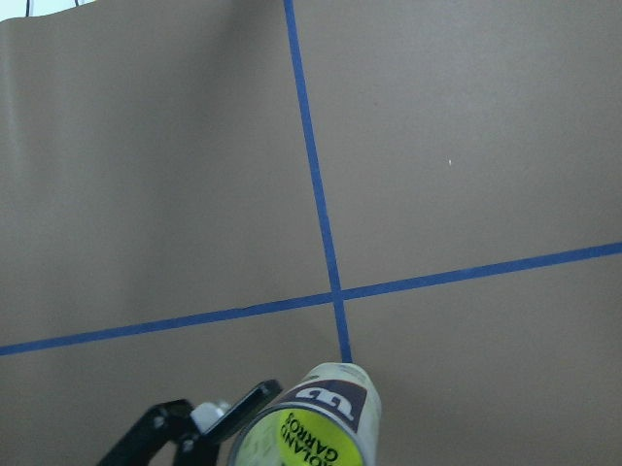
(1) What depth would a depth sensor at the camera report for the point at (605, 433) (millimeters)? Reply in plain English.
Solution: Looks like 387 mm.
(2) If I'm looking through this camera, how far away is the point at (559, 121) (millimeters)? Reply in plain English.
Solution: I'd say 433 mm.
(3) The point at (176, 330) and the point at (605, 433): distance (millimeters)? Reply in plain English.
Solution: It's about 411 mm.
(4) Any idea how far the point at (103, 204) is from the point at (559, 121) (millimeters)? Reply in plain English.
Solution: I get 485 mm.
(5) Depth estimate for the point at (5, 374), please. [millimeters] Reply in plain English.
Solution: Somewhere near 493 mm.
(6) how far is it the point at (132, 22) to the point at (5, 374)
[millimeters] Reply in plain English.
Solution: Roughly 429 mm.
